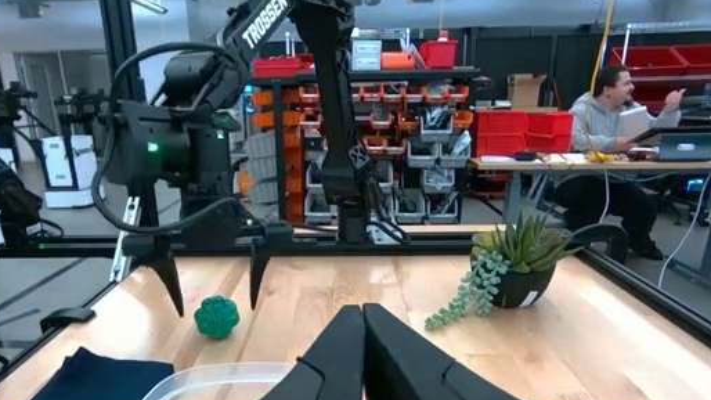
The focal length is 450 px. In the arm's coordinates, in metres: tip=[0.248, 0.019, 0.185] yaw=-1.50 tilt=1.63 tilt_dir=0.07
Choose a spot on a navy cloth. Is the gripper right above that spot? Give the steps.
Navy cloth: pixel (100, 384)
Spot straight below the gripper: below the image
Offset right in the image ~ -0.206 m
Offset up in the image ~ 0.234 m
Image right, in the arm's axes = (cos(yaw), sin(yaw)) = (cos(-1.50), sin(-1.50)) = (0.071, -0.997)
Image up, in the arm's axes = (-sin(yaw), cos(yaw)) = (0.997, 0.071)
Move = offset right * image right + offset up * image up = -0.206 * (0.071, -0.997) + 0.234 * (0.997, 0.071) = (0.219, 0.222) m
Goal = tip + move = (0.248, 0.019) + (0.219, 0.222) = (0.467, 0.241) m
Length of the move = sqrt(0.219**2 + 0.222**2) = 0.312 m
Lined up (within 0.02 m)? 0.312 >= 0.02, so no
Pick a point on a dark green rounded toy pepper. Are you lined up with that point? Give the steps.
Dark green rounded toy pepper: pixel (217, 317)
Spot straight below the gripper: below the image
Offset right in the image ~ -0.122 m
Offset up in the image ~ 0.329 m
Image right, in the arm's axes = (cos(yaw), sin(yaw)) = (cos(-1.50), sin(-1.50)) = (0.071, -0.997)
Image up, in the arm's axes = (-sin(yaw), cos(yaw)) = (0.997, 0.071)
Move = offset right * image right + offset up * image up = -0.122 * (0.071, -0.997) + 0.329 * (0.997, 0.071) = (0.319, 0.145) m
Goal = tip + move = (0.248, 0.019) + (0.319, 0.145) = (0.567, 0.164) m
Length of the move = sqrt(0.319**2 + 0.145**2) = 0.350 m
Lined up (within 0.02 m)? 0.350 >= 0.02, so no
